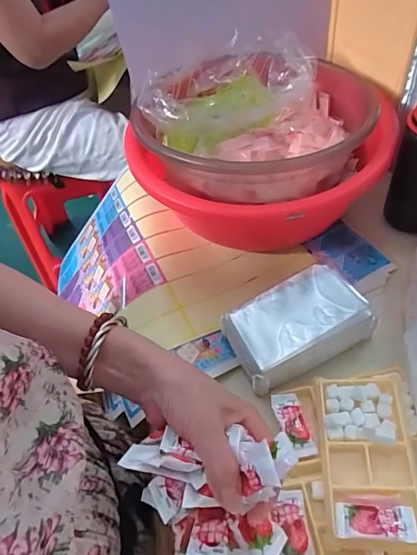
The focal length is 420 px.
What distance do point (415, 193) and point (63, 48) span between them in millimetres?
692

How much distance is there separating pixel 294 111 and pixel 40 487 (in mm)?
514

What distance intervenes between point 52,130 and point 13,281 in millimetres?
660

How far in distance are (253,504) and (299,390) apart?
152 mm

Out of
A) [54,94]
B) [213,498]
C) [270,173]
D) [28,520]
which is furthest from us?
[54,94]

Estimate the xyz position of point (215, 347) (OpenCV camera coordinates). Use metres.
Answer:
(0.008, 0.075, 0.452)

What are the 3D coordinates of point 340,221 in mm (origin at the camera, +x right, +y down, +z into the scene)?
(172, -73, 532)

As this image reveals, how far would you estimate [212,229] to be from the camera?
0.482 metres

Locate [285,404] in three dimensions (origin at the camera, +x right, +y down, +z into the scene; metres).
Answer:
(0.074, 0.120, 0.400)

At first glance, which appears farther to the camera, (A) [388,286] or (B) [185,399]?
(A) [388,286]

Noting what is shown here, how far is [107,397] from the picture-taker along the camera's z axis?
1.444ft

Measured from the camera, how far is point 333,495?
1.135 feet

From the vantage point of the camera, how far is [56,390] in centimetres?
29.6

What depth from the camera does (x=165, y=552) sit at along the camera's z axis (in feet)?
1.136

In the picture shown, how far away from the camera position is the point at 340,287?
0.425m

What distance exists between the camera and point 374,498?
0.335 meters

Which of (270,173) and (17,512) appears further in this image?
(270,173)

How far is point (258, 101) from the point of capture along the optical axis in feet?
1.786

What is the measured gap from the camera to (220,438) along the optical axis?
0.915ft

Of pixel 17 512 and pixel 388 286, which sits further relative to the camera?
pixel 388 286

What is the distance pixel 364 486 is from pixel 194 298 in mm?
248

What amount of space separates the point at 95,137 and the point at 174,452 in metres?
0.785

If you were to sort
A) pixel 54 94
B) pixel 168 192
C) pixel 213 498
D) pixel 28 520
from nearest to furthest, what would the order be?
pixel 28 520 < pixel 213 498 < pixel 168 192 < pixel 54 94
